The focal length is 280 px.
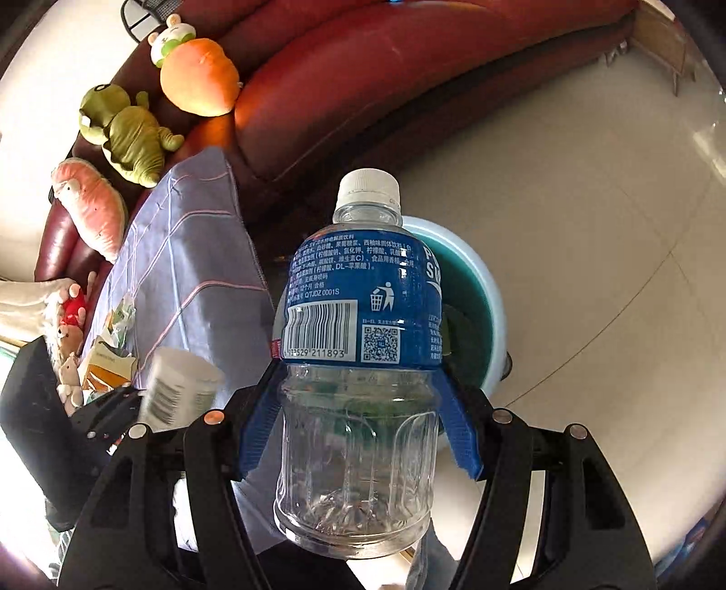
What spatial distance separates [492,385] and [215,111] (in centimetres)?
96.3

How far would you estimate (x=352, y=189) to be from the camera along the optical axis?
0.381 ft

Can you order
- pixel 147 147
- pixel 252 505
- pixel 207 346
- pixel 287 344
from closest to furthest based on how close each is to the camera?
pixel 287 344 < pixel 252 505 < pixel 207 346 < pixel 147 147

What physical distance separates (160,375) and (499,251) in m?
0.685

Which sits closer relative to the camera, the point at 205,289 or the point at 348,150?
the point at 205,289

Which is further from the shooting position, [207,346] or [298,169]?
[298,169]

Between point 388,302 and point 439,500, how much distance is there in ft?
2.209

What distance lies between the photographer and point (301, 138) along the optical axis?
18.85 inches

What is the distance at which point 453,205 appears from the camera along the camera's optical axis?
2.283ft

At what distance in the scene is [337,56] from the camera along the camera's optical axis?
43.6cm

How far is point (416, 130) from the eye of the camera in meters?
0.580

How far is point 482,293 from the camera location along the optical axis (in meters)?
0.220

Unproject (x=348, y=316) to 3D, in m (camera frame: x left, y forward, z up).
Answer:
(0.003, 0.089, -0.007)

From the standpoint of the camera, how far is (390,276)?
0.093m

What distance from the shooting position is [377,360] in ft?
0.285

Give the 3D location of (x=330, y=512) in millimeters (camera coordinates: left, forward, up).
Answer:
(10, 77, -78)

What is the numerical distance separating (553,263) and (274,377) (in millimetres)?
675

